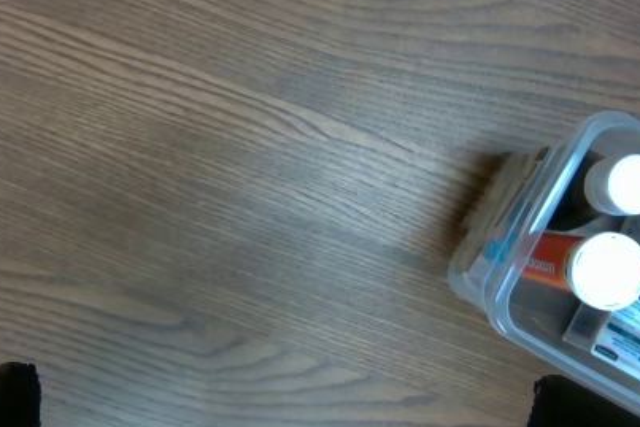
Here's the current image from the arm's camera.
The fingertips would draw even with the container at (529, 310) after a forward move of two hundred twenty-seven millimetres.
Measured sideways from the fingers, the position of the container at (529, 310) is one hundred seventy-five millimetres to the right.
Right now, the white cap at (607, 264) is one hundred ninety-one millimetres from the gripper tips.
